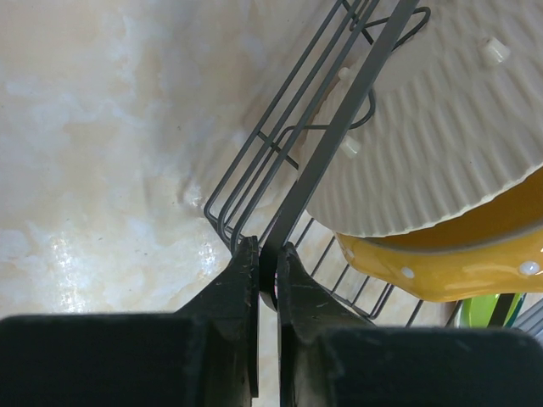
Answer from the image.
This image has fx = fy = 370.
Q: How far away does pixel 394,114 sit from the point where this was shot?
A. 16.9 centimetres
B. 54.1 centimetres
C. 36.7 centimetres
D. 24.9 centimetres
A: A
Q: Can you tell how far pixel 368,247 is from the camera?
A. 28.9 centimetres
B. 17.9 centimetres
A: B
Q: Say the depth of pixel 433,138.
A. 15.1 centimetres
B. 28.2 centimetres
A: A
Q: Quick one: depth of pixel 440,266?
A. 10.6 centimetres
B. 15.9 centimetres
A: B
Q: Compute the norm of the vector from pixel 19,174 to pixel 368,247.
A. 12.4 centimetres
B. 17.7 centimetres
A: B
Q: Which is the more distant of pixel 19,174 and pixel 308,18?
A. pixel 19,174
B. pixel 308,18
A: B
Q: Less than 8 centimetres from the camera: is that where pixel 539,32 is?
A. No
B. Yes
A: A
